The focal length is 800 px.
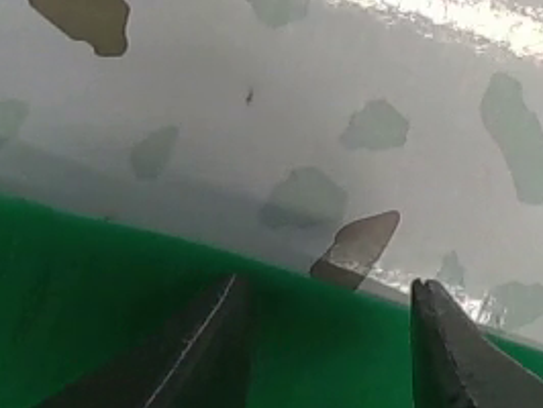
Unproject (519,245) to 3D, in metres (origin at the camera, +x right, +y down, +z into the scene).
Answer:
(0.056, 0.010, 0.176)

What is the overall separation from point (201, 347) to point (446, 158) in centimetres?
7.9

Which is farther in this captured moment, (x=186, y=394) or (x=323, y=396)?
(x=323, y=396)

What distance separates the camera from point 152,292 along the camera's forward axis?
0.528 feet

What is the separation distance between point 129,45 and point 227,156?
0.028 metres

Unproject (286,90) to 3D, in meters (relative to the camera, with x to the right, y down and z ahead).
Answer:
(0.003, -0.022, 0.155)

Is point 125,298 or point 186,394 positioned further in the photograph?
point 125,298

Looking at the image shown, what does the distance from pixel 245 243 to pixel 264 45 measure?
0.132 ft

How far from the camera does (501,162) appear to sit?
16.8 cm

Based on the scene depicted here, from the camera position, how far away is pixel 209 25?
14.9cm

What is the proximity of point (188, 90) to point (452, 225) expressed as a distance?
63 mm

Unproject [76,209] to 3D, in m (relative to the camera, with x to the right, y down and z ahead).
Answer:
(-0.036, 0.001, 0.156)

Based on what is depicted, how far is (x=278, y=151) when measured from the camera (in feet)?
0.522

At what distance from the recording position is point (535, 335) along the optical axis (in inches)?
7.24

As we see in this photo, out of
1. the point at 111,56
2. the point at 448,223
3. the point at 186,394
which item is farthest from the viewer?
the point at 448,223

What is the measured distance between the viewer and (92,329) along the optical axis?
0.161m

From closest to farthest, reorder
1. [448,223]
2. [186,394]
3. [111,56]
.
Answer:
[186,394]
[111,56]
[448,223]

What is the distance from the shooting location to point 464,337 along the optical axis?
108 millimetres

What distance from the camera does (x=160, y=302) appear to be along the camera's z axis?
162mm

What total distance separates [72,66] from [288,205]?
0.161 feet

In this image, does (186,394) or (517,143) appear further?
(517,143)

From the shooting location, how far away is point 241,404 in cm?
13.7
